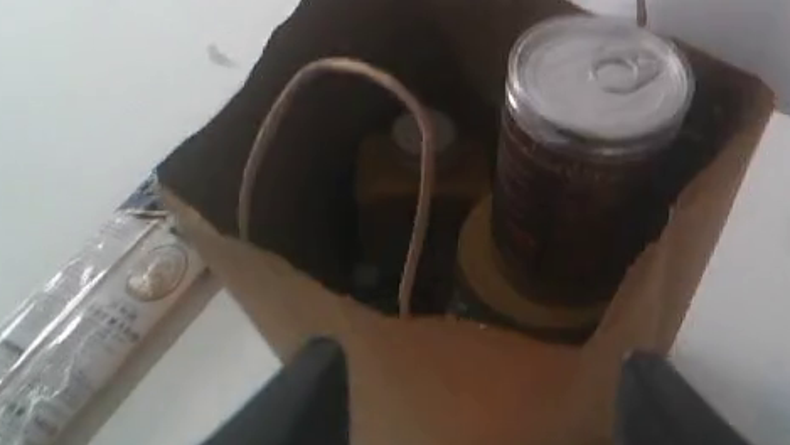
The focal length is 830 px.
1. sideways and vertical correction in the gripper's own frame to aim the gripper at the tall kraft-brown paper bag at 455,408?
You'd move 1.1 cm left and 12.1 cm down.
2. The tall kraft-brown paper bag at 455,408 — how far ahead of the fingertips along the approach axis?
17.4 cm or so.
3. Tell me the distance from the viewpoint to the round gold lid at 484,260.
The depth is 40.5 cm.
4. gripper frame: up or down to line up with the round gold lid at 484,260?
The gripper should go down.
